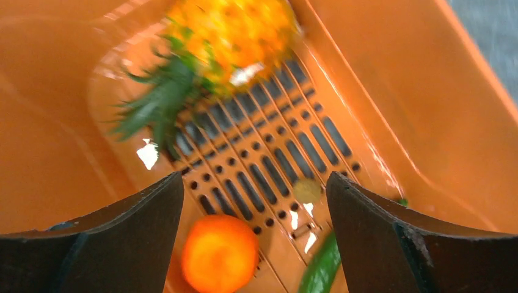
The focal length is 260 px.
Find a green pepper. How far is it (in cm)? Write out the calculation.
Position in the image: (324, 264)
Edges: (311, 260), (337, 270)
Apparent span = √((337 - 311)² + (270 - 260)²) = 28 px
True span ≈ 2.6 cm
Depth = focal length · true span / apparent span = 260 · 2.6 / 28 = 24.1 cm
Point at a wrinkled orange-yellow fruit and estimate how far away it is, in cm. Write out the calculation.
Position in the image: (220, 253)
Edges: (182, 253), (258, 253)
Apparent span = 258 - 182 = 76 px
True span ≈ 6.6 cm
Depth = focal length · true span / apparent span = 260 · 6.6 / 76 = 22.6 cm
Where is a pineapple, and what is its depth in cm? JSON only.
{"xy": [229, 36], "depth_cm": 19.4}
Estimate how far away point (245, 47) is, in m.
0.200
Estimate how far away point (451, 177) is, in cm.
20.9
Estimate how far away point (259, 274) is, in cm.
27.8
